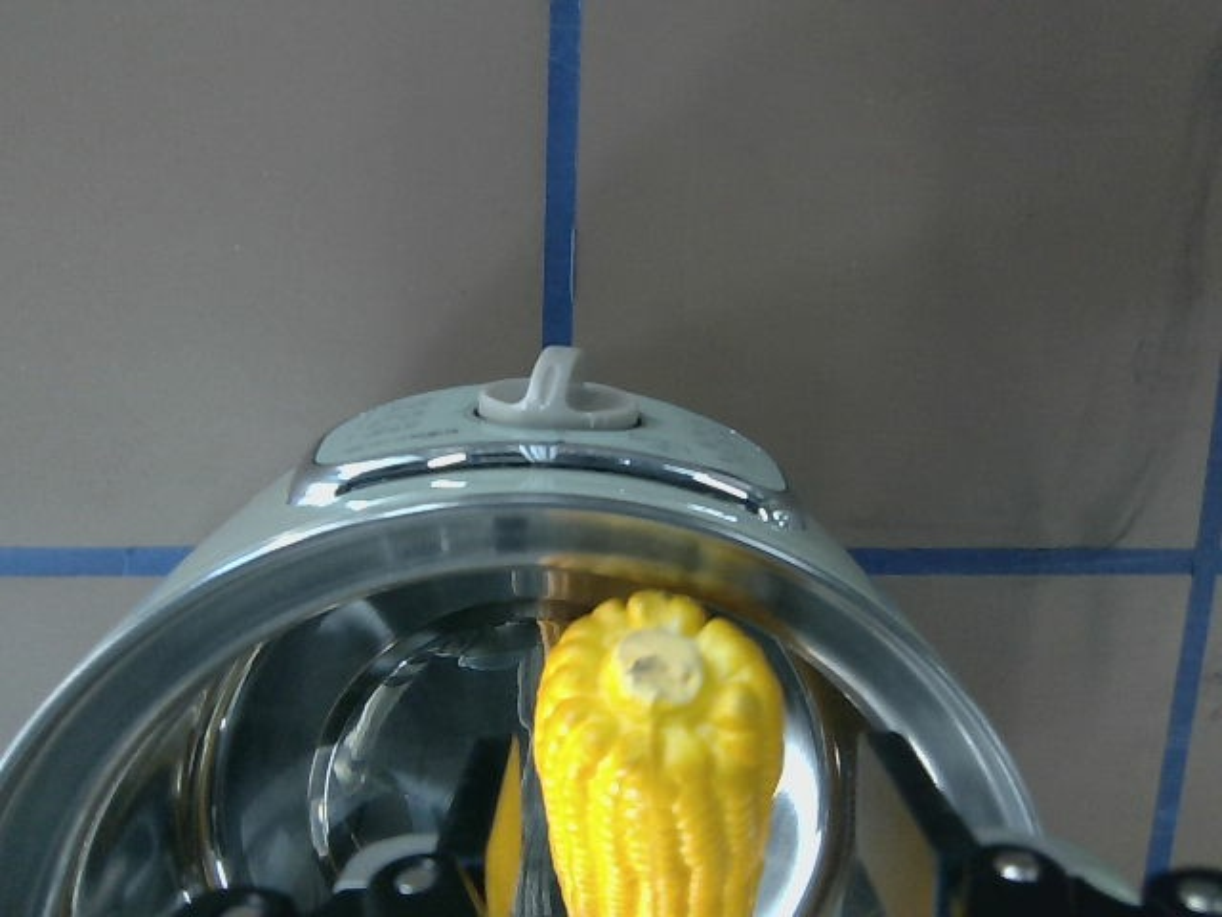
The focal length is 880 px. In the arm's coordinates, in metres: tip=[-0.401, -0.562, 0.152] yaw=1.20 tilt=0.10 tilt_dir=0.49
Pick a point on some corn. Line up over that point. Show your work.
Corn: pixel (659, 711)
Spot straight below the gripper: (683, 774)
Error right in the picture ≈ -0.004 m
Error up in the picture ≈ 0.010 m
Picture right, in the arm's axes = (cos(yaw), sin(yaw)) = (cos(1.20), sin(1.20)) = (0.362, 0.932)
Picture up, in the arm's axes = (-sin(yaw), cos(yaw)) = (-0.932, 0.362)
Move = error right · picture right + error up · picture up = -0.004 · (0.362, 0.932) + 0.010 · (-0.932, 0.362) = (-0.011, 0.000) m
Goal = tip + move = (-0.401, -0.562) + (-0.011, 0.000) = (-0.412, -0.562) m
Length of the move = √((-0.011)² + 0.000²) = 0.011 m
Lined up before moving (within 0.02 m)? 0.011 < 0.02, so yes
